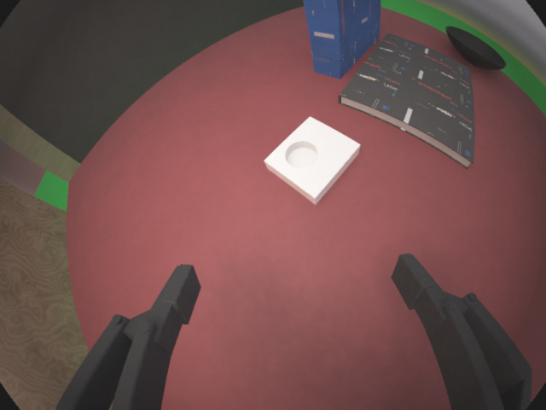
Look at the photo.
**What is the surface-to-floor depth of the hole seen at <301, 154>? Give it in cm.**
1.0 cm

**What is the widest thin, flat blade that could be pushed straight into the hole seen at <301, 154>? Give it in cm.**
2.7 cm

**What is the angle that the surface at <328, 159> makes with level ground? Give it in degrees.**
0 degrees

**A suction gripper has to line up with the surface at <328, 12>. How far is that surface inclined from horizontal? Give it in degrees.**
90 degrees

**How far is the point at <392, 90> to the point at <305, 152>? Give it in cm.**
12.5 cm

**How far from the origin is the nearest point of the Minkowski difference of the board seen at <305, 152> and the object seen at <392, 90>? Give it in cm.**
4.4 cm

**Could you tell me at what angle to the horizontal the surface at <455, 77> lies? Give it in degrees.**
0 degrees

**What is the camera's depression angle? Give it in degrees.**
65 degrees

